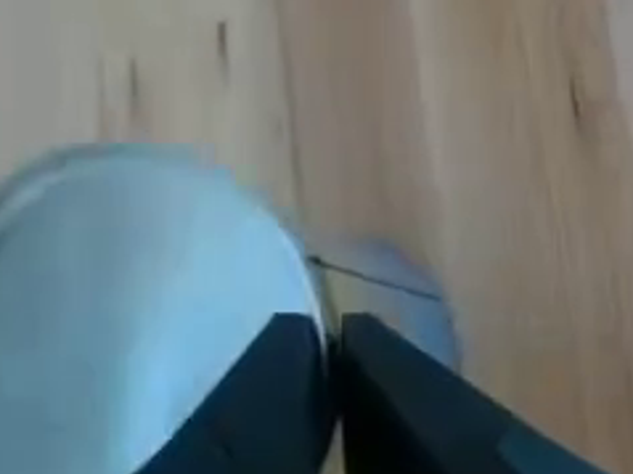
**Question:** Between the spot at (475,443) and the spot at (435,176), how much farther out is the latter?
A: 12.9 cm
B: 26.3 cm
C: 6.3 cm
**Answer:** A

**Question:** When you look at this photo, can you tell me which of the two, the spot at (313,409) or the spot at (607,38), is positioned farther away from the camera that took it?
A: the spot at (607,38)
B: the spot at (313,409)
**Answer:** A

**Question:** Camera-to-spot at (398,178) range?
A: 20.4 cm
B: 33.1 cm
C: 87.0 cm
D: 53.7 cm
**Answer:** A

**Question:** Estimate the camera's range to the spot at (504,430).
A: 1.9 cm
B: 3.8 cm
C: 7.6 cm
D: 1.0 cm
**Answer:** C

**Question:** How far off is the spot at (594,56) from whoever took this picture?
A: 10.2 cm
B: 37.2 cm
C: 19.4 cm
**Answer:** C

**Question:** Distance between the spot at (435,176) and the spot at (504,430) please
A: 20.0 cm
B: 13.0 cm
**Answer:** B

